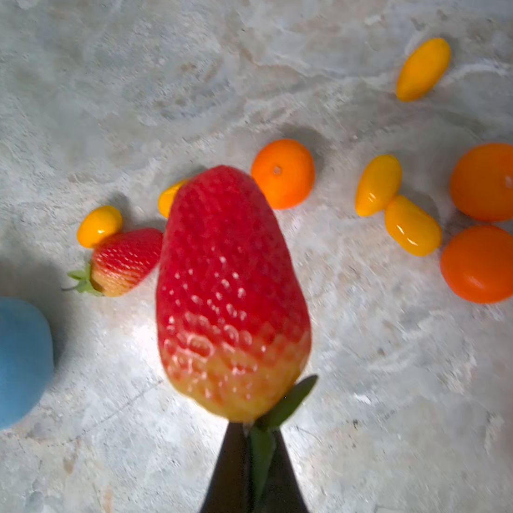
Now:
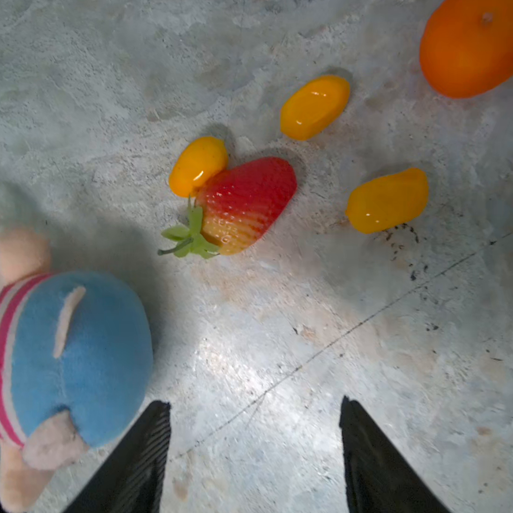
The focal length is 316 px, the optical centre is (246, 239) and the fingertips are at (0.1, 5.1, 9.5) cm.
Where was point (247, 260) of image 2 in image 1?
[132, 298]
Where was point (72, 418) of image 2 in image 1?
out of view
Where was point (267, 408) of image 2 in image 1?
[136, 409]
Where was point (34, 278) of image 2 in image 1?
out of view
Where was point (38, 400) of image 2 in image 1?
out of view
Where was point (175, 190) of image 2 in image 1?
[81, 241]
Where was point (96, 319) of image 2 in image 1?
[3, 338]
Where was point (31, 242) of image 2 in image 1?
out of view
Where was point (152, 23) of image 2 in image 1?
[78, 106]
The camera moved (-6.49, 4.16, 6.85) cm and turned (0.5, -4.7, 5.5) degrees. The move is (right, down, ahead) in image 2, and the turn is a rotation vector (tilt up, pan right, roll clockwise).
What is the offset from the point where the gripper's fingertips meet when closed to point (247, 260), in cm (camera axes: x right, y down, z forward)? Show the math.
Match in image 1: (132, 298)
Lens distortion: small
With the camera's turn undone = (132, 298) rotated by (-0.5, 4.7, -5.5) degrees = (166, 309)
Shift in x = 166 - 247 = -81 px
Pixels from centre = 166 - 246 = -80 px
Depth = (focal length · move right - pixels from centre · move ahead) / shift = (316 · (-6.49) - (-80) · 6.85) / (-81) = (-2050.84 - (-548)) / (-81) = -1502.84 / (-81) = 18.6 cm
Right of the camera = (x - centre x) · depth / focal length = (247 - 246) · 18.6 / 316 = 0.1 cm
Down from the camera = (y - centre y) · depth / focal length = (260 - 239) · 18.6 / 316 = 1.2 cm
Offset = (right, down, depth) - fingertips = (0.1, 1.2, 18.6) - (0.1, 5.1, 9.5) = (0.0, -3.9, 9.1) cm
Between the fingers? no
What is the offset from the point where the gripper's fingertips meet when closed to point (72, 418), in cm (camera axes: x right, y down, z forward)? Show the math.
Match in image 1: out of view, so can't triangulate
Depth ≈ 14.0 cm
Right of the camera ≈ -7.7 cm
Down from the camera ≈ 7.5 cm
Offset = (right, down, depth) - fingertips = (-7.7, 7.5, 14.0) - (0.1, 5.1, 9.5) = (-7.8, 2.4, 4.5) cm
Between the fingers? no
